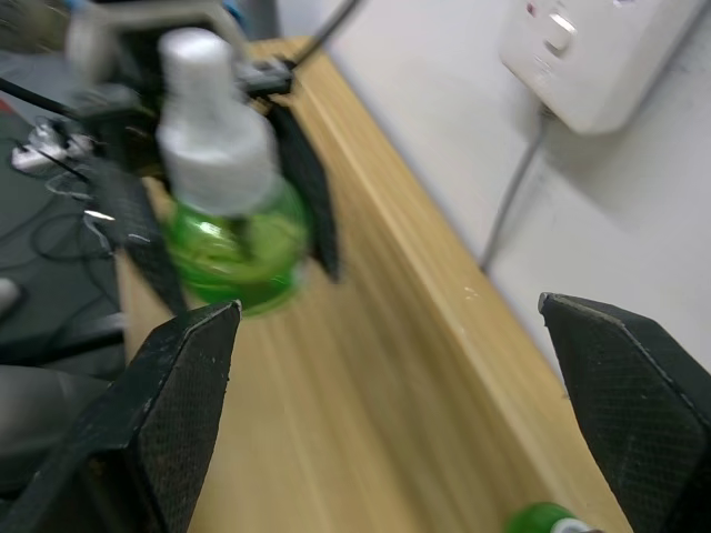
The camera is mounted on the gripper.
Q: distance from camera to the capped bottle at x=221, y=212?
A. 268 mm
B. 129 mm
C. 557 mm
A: B.
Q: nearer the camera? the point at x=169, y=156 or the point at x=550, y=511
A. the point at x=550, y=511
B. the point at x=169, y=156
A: B.
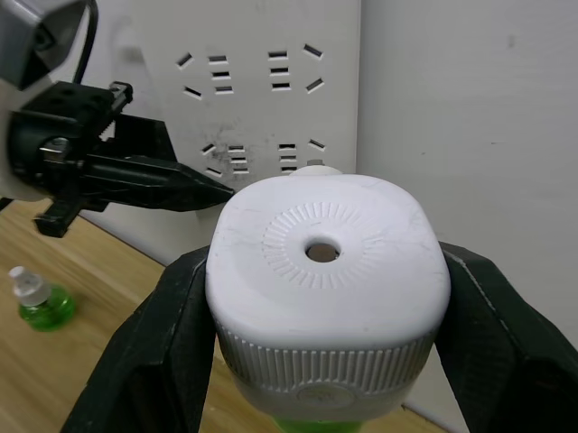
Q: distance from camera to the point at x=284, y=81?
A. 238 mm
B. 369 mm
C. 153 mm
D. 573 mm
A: C.
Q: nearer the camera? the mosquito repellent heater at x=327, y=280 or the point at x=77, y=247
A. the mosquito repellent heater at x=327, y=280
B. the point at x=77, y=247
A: A.
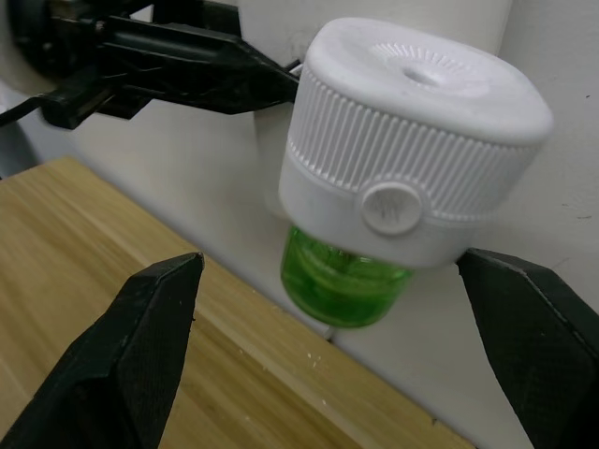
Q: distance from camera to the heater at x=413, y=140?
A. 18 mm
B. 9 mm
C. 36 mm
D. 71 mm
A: D.
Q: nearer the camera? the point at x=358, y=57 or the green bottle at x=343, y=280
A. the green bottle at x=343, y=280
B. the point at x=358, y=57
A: B.
